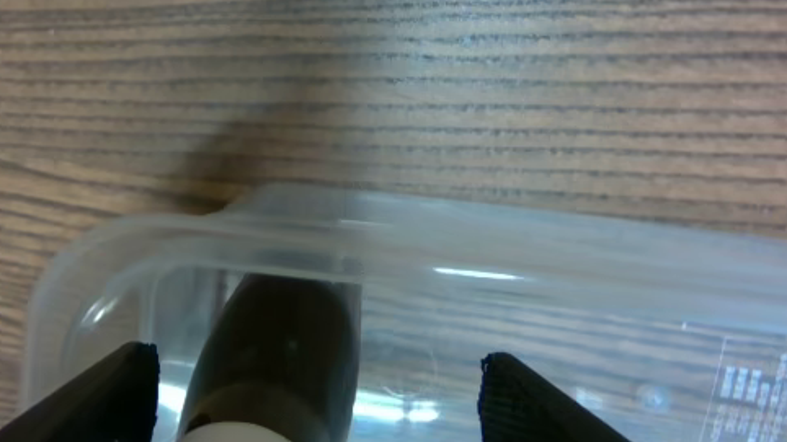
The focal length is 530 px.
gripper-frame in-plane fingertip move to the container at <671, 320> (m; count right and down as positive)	[0.118, 0.044]
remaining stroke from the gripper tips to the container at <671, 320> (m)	0.066
